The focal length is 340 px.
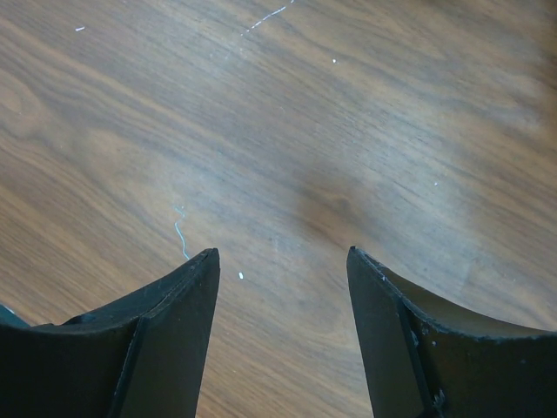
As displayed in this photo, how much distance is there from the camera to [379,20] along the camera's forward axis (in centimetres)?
23.4

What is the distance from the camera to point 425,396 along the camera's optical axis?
0.069 meters

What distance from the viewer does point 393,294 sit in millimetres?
91

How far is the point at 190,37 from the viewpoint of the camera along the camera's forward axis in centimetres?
25.8

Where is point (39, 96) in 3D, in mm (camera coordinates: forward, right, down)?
(287, -209, -100)

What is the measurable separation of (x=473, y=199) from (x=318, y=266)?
0.119 meters

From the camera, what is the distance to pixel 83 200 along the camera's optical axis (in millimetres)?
291

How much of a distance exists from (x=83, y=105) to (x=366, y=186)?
0.239 m

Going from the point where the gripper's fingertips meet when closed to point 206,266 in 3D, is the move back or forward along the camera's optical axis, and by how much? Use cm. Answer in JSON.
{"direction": "back", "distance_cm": 2.4}

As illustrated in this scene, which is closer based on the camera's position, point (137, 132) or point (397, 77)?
point (397, 77)

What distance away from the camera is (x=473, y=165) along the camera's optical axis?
0.768ft

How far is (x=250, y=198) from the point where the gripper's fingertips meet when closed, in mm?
122

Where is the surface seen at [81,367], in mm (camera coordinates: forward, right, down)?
(51, -31, 23)

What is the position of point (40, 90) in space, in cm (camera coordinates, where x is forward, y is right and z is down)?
(28.6, -20.8, -10.5)

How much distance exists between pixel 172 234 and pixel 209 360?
111mm

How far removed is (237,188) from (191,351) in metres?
0.172

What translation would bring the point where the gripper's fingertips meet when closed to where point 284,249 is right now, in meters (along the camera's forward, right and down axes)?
(0.116, 0.000, 0.009)

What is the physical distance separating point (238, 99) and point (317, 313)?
0.571 ft

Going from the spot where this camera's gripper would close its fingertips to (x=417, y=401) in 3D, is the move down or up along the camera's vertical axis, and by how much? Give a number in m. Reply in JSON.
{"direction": "down", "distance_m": 0.022}

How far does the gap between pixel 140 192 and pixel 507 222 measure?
0.278 m

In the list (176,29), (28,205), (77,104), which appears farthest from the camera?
(28,205)

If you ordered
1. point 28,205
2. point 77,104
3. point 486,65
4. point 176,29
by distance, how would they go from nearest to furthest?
point 486,65 → point 176,29 → point 77,104 → point 28,205

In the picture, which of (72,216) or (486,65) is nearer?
(486,65)

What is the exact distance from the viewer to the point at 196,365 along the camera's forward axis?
0.112 meters

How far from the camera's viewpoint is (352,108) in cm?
24.4

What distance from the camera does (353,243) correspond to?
0.255 m

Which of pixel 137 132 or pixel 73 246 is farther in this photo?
pixel 73 246
